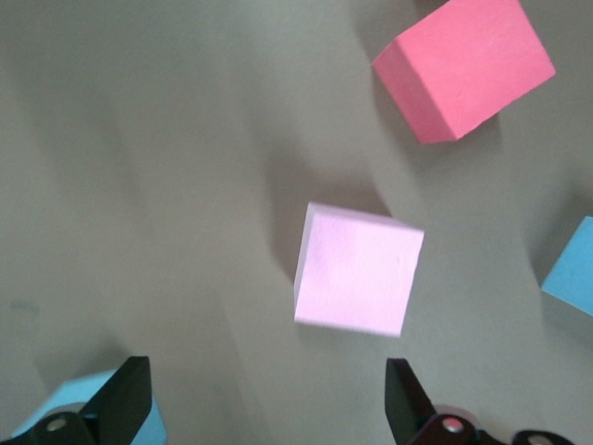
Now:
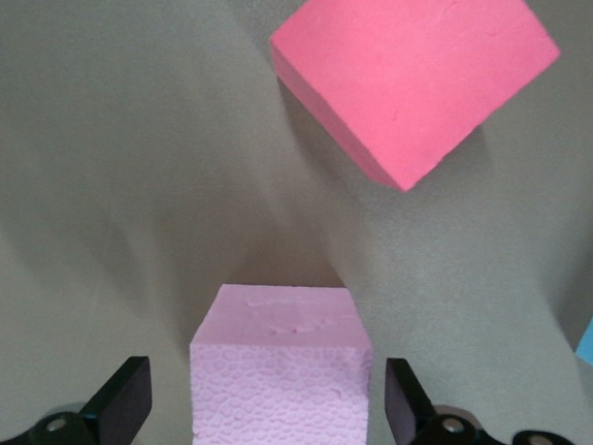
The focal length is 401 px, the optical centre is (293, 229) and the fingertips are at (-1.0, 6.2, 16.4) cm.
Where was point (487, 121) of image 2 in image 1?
[507, 110]
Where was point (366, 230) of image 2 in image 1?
[412, 180]
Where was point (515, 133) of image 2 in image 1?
[519, 128]
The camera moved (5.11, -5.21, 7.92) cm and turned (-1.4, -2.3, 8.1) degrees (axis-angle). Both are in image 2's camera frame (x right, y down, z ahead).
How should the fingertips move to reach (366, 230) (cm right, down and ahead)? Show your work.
In image 1: (412, 180)
Lens distortion: small
With the camera's turn undone = (412, 180) rotated by (1.4, 2.3, -8.1) degrees = (421, 152)
Disparity in y = 152 − 230 = -78 px
Pixels from centre = 152 − 229 = -77 px
Depth = (focal length × move down − pixels from centre × move ahead) ÷ disparity = (401 × (-5.21) − (-77) × 7.92) ÷ (-78) = (-2089.21 − (-609.84)) ÷ (-78) = -1479.37 ÷ (-78) = 19.0 cm
Right of the camera = (x − centre x) × depth ÷ focal length = (366 − 293) × 19.0 ÷ 401 = 3.5 cm
Down from the camera = (y − centre y) × depth ÷ focal length = (230 − 229) × 19.0 ÷ 401 = 0.0 cm
From the fingertips = (right, down, depth) − fingertips = (3.5, 0.0, 19.0) − (-1.0, 6.2, 16.4) = (4.5, -6.2, 2.6) cm
Between the fingers? no
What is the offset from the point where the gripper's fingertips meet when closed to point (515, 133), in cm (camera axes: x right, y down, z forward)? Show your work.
In image 1: (519, 128)
Lens distortion: small
With the camera's turn undone = (519, 128) rotated by (1.4, 2.3, -8.1) degrees = (525, 82)
Disparity in y = 82 − 133 = -51 px
Pixels from centre = 82 − 229 = -147 px
Depth = (focal length × move down − pixels from centre × move ahead) ÷ disparity = (401 × (-5.21) − (-147) × 7.92) ÷ (-51) = (-2089.21 − (-1164.24)) ÷ (-51) = -924.97 ÷ (-51) = 18.1 cm
Right of the camera = (x − centre x) × depth ÷ focal length = (515 − 293) × 18.1 ÷ 401 = 10.0 cm
Down from the camera = (y − centre y) × depth ÷ focal length = (133 − 229) × 18.1 ÷ 401 = -4.3 cm
From the fingertips = (right, down, depth) − fingertips = (10.0, -4.3, 18.1) − (-1.0, 6.2, 16.4) = (11.0, -10.5, 1.7) cm
Between the fingers? no
